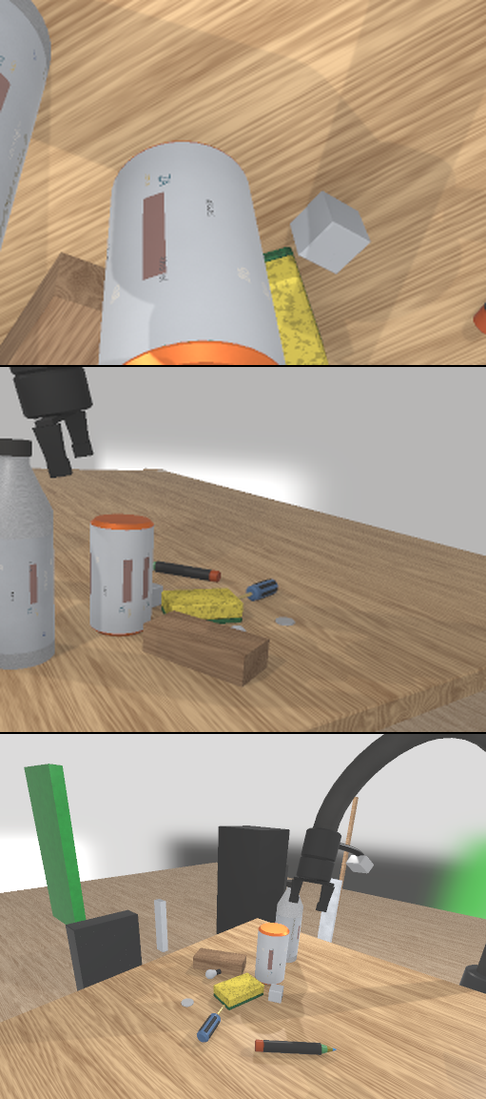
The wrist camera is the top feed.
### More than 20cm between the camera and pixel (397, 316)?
yep

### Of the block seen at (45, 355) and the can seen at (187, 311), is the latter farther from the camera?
nope

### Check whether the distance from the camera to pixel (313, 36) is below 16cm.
nope

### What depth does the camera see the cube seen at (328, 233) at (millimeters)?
approx. 297mm

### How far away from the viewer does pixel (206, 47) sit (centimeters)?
approx. 26.1cm

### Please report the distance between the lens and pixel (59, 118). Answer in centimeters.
approx. 27.3cm

